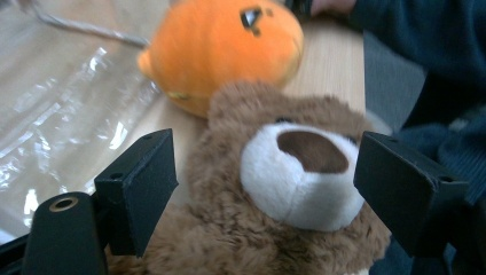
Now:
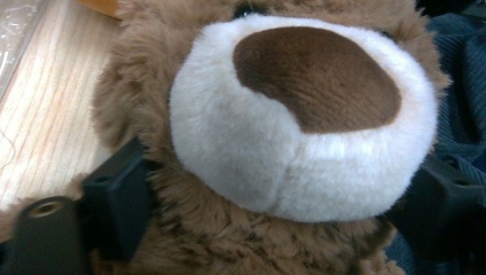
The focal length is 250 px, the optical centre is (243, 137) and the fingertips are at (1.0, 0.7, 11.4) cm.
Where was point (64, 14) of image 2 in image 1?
[162, 109]
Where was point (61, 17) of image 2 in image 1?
[160, 111]
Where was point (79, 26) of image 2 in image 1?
[169, 117]
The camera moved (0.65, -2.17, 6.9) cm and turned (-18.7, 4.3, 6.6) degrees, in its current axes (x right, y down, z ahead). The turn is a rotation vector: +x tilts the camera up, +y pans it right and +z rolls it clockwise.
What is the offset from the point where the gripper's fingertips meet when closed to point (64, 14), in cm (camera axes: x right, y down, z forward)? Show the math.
Same point in image 1: (162, 109)
Lens distortion: small
Without the rotation = (162, 109) rotated by (18.7, -4.3, -6.6) degrees = (124, 30)
Disparity in x = 124 - 64 = 60 px
Pixels from centre = 124 - 243 = -119 px
Depth = (focal length * move right - pixels from centre * move ahead) / disparity = (250 * 0.65 - (-119) * 6.9) / 60 = (162.5 - (-821.1)) / 60 = 983.6 / 60 = 16.4 cm
Right of the camera = (x - centre x) * depth / focal length = (64 - 243) * 16.4 / 250 = -11.7 cm
Down from the camera = (y - centre y) * depth / focal length = (14 - 137) * 16.4 / 250 = -8.1 cm
Offset = (right, down, depth) - fingertips = (-11.7, -8.1, 16.4) - (1.0, 0.7, 11.4) = (-12.7, -8.8, 5.0) cm
Is that point where the fingertips would close? no
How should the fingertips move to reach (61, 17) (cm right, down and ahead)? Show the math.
Same point in image 1: (160, 111)
Lens distortion: small
Without the rotation = (160, 111) rotated by (18.7, -4.3, -6.6) degrees = (122, 33)
Disparity in x = 122 - 61 = 61 px
Pixels from centre = 122 - 243 = -121 px
Depth = (focal length * move right - pixels from centre * move ahead) / disparity = (250 * 0.65 - (-121) * 6.9) / 61 = (162.5 - (-834.9)) / 61 = 997.4 / 61 = 16.4 cm
Right of the camera ≈ -12.1 cm
Down from the camera ≈ -7.9 cm
Offset = (right, down, depth) - fingertips = (-12.1, -7.9, 16.4) - (1.0, 0.7, 11.4) = (-13.1, -8.6, 5.0) cm
Is that point where the fingertips would close? no
